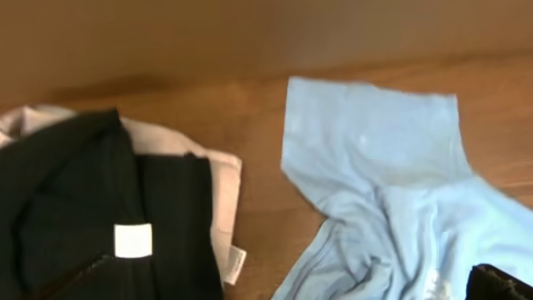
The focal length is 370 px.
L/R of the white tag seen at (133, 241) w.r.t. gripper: left
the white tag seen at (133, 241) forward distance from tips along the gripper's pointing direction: 0.170 meters
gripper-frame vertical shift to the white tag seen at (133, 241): 0.134 meters down
